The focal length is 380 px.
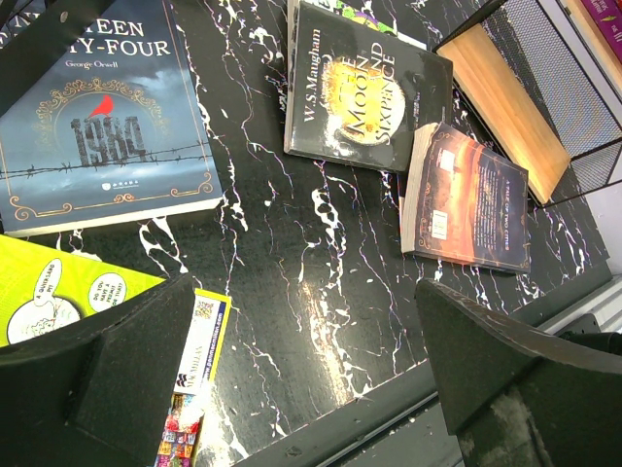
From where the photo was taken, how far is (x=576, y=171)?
2.052ft

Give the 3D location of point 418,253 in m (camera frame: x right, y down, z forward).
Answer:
(0.117, 0.018, 0.420)

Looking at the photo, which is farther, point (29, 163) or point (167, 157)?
point (167, 157)

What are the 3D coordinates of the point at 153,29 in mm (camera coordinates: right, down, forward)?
(-136, -177, 321)

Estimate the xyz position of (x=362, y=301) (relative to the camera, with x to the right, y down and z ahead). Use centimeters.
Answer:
(5.1, 6.4, 37.9)

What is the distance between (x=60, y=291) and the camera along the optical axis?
236 mm

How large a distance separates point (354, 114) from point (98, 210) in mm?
261

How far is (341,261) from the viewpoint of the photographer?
1.244ft

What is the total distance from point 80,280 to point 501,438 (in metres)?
0.251

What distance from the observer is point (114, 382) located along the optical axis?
87 mm

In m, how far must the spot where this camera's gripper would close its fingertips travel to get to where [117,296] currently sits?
0.166

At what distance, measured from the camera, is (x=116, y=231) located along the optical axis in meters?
0.285

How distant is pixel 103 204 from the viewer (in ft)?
0.878

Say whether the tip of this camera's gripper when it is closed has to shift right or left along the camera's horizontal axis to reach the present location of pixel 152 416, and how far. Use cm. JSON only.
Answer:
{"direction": "left", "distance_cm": 4.5}

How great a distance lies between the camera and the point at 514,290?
506 millimetres

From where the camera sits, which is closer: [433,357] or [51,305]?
[433,357]

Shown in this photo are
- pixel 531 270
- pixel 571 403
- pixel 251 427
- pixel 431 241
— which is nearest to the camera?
pixel 571 403

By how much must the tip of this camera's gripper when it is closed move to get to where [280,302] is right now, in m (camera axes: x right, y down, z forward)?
(-0.026, 0.038, 0.186)

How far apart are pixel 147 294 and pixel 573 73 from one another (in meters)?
0.807

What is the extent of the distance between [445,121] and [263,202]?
26.0 cm

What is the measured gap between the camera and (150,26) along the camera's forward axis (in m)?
0.320

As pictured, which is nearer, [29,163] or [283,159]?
[29,163]

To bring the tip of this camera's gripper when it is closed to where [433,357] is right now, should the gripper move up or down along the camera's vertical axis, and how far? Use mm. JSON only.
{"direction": "down", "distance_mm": 22}

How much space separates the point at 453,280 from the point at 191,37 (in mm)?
387

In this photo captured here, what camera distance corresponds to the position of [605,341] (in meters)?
0.462

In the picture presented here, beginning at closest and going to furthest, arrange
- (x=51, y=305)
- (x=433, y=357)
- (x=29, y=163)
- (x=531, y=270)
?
(x=433, y=357) < (x=51, y=305) < (x=29, y=163) < (x=531, y=270)

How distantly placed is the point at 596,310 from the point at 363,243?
0.454 metres
